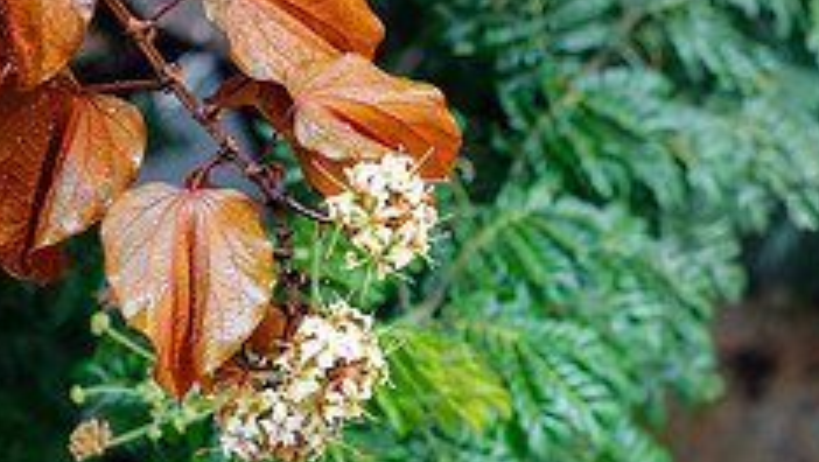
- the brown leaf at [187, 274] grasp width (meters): 0.07
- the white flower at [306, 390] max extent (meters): 0.08
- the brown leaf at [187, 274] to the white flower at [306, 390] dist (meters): 0.07
